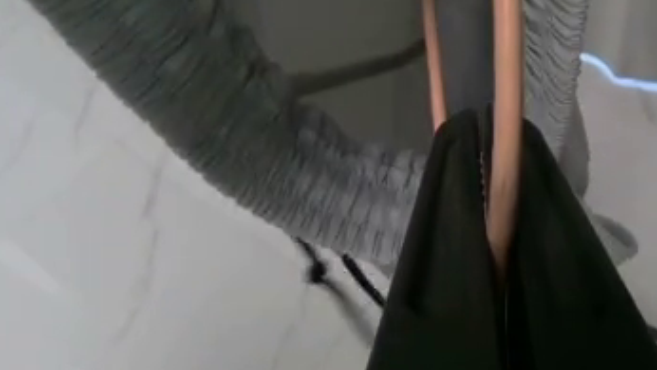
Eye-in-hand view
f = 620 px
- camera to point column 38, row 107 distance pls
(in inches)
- around 68.6 inches
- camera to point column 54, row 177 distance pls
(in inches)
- around 61.8 inches
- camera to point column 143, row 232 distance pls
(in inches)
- around 55.7 inches
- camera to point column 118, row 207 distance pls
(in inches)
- around 58.0 inches
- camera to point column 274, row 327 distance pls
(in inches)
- around 47.6 inches
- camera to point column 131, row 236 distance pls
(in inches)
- around 55.7 inches
